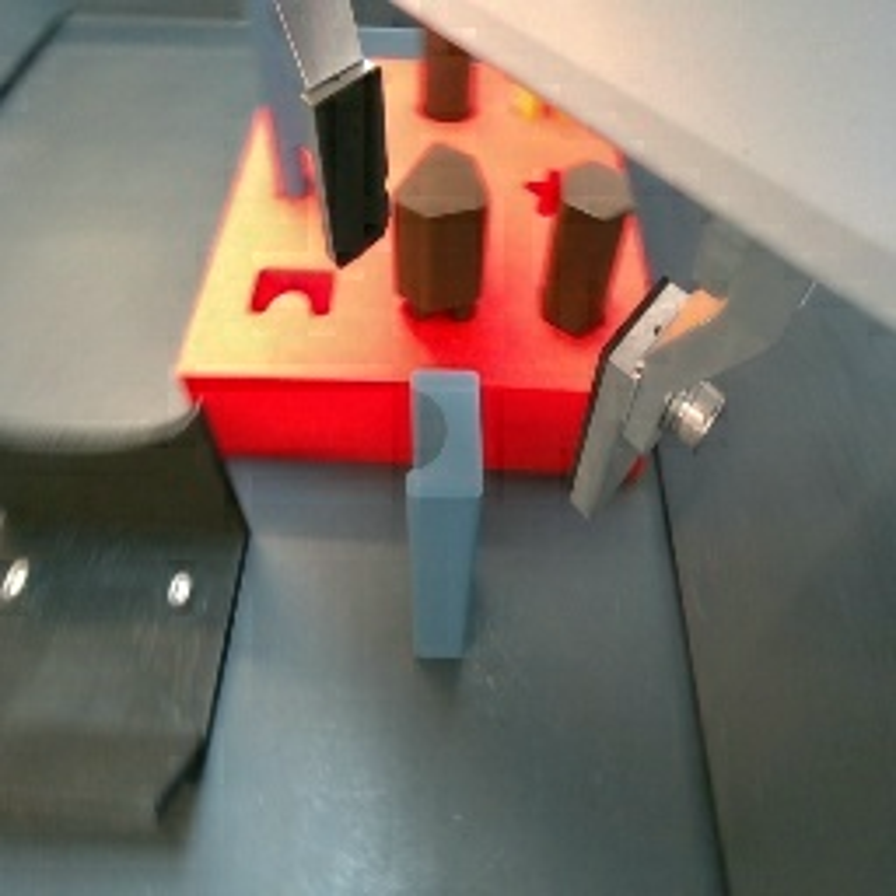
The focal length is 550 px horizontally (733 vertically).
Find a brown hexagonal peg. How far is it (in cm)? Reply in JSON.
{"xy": [596, 204], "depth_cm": 23.0}
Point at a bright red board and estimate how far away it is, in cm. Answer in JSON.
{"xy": [288, 379], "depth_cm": 25.1}
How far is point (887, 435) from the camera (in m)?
0.207
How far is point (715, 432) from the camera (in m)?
0.265
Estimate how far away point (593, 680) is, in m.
0.240
